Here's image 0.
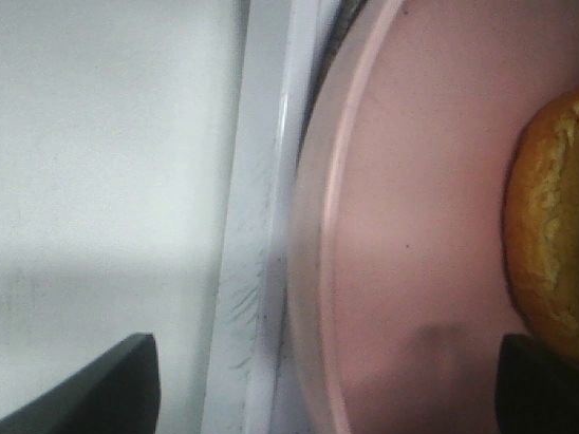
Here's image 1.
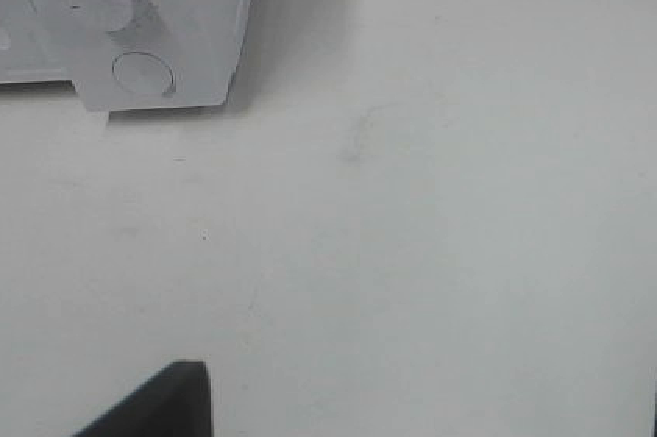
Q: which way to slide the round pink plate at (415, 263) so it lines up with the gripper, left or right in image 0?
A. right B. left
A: B
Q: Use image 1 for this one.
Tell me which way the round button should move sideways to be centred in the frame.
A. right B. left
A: A
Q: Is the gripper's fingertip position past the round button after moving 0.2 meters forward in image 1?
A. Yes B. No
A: B
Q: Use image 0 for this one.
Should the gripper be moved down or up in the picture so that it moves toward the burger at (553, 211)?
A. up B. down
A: A
